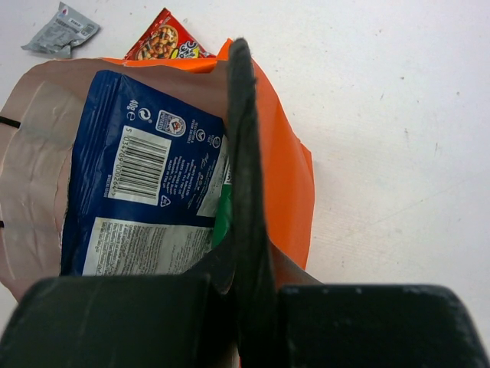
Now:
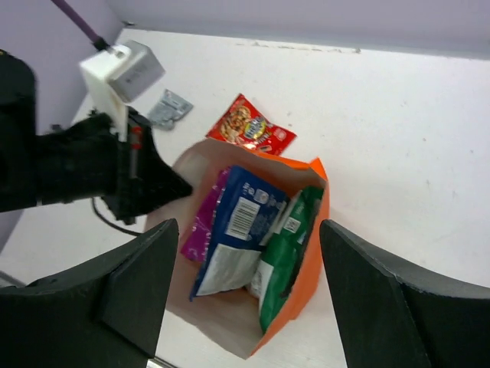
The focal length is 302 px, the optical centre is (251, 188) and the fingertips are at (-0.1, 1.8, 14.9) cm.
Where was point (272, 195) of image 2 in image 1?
[195, 122]
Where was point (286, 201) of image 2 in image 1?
[225, 133]
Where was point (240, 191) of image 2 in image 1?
[123, 115]
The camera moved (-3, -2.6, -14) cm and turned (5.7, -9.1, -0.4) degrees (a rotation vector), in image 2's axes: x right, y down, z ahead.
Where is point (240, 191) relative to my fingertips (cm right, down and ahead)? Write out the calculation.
Match in image 1: (123, 115)
Lens distortion: small
Corrected for the turn = (123, 115) rotated by (-5.7, 9.1, 0.4) degrees = (179, 148)
Disparity in x = 179 − 240 = -61 px
Pixels from centre = 179 − 251 = -72 px
Depth = (focal length × move right − pixels from centre × move ahead) ÷ disparity = (302 × (-3) − (-72) × (-14)) ÷ (-61) = (-906 − 1008) ÷ (-61) = -1914 ÷ (-61) = 31.4 cm
Right of the camera = (x − centre x) × depth ÷ focal length = (240 − 251) × 31.4 ÷ 302 = -1.1 cm
Down from the camera = (y − centre y) × depth ÷ focal length = (191 − 188) × 31.4 ÷ 302 = 0.3 cm
Offset = (right, down, depth) − fingertips = (-1.1, 0.3, 31.4) − (-0.1, 1.8, 14.9) = (-1.0, -1.5, 16.5) cm
If I closed now, would that point be between the fingertips? no
